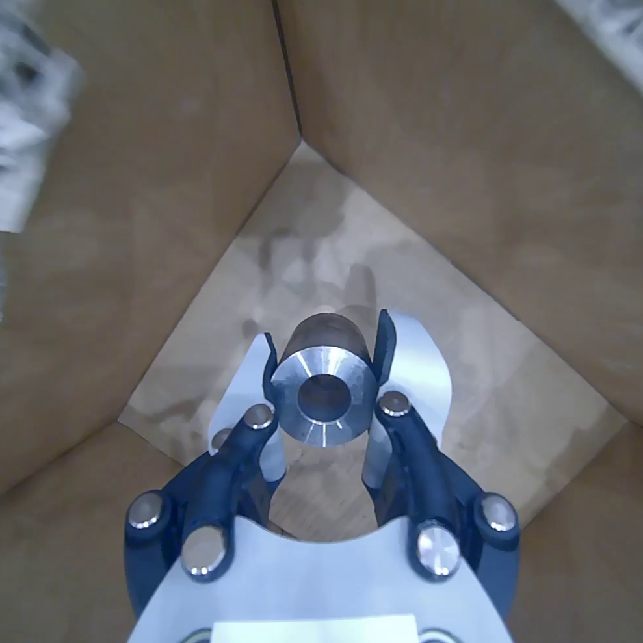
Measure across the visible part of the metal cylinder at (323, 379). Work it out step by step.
Actual size ≈ 3.4 cm
Edge pixels: (274, 388), (372, 371)
Size in the image = sqrt((372 - 274)^2 + (388 - 371)^2) = 99 px
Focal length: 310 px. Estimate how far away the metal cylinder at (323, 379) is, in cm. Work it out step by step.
Depth = focal length * actual size / size in the image = 310 * 3.4 / 99 = 10.6 cm
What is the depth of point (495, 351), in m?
0.202
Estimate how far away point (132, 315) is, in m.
0.143
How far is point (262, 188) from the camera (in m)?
0.179
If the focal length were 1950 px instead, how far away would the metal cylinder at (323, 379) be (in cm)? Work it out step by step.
Depth = focal length * actual size / size in the image = 1950 * 3.4 / 99 = 67.0 cm
